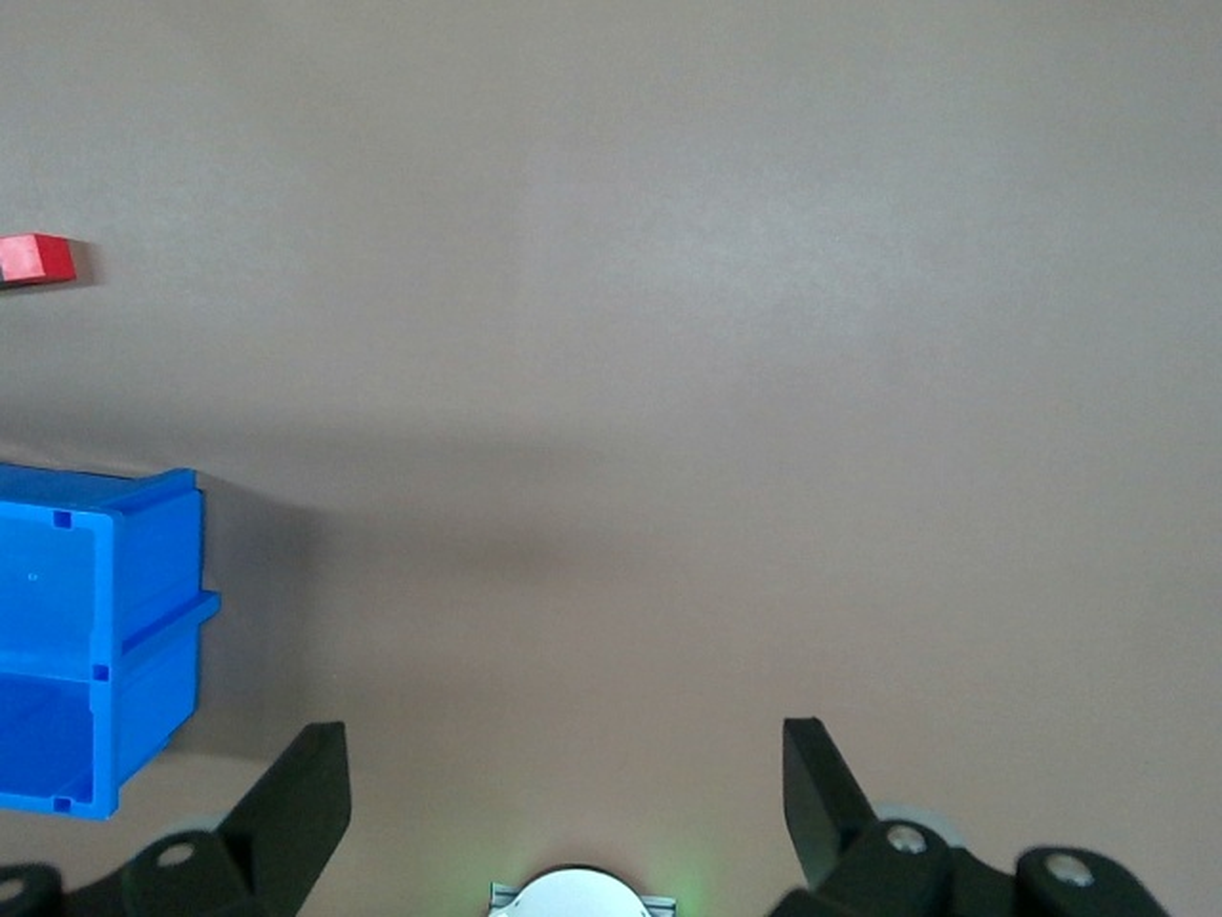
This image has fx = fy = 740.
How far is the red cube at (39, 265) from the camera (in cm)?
61.9
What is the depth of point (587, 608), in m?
0.69
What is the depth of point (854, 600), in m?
0.68
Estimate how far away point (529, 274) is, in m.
0.63
